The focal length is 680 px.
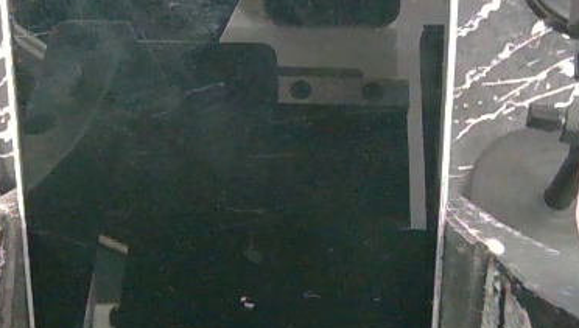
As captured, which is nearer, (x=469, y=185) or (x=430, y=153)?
(x=430, y=153)

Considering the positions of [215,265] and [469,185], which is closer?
[215,265]

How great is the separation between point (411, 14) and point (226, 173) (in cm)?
3.8

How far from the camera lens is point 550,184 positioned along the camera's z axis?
414 mm

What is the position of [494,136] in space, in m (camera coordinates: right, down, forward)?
(0.143, -0.020, 0.478)

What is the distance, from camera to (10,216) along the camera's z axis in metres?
0.111

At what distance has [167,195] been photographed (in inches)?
4.32

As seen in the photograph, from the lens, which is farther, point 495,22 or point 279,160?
point 495,22

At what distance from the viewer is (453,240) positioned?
0.109 metres

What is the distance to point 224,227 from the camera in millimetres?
111

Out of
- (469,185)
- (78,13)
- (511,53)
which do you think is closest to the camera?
(78,13)

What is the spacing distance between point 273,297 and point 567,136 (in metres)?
0.248

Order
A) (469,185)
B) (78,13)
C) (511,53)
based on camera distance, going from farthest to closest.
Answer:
(511,53), (469,185), (78,13)

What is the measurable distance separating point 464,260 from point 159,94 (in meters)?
0.054

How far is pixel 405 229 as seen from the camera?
0.364ft

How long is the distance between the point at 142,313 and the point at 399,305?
4.3cm

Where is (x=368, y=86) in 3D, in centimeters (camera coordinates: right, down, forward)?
(1.2, -1.2, 10.4)

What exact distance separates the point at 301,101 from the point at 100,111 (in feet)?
0.105

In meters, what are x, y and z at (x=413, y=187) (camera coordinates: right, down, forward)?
(0.020, 0.004, 0.109)

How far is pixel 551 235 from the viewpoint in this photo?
1.408ft

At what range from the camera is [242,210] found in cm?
11.0

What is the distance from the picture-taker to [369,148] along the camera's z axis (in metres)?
0.107

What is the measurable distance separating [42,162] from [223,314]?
0.128 ft
